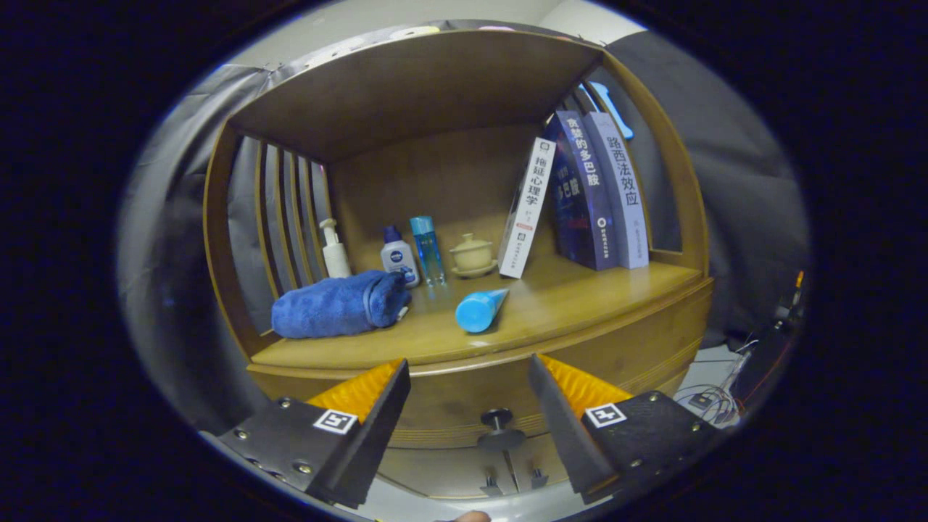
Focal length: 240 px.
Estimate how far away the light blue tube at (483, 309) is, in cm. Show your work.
Actual size ≈ 3.2 cm
Edge pixels: (463, 299), (497, 316)
Apparent size = √((497 − 463)² + (316 − 299)²) = 38 px
Distance = focal length × actual size ÷ apparent size = 240 × 3.2 ÷ 38 = 20.2 cm
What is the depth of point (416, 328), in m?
0.235
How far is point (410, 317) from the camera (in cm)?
27.0
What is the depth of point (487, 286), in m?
0.342
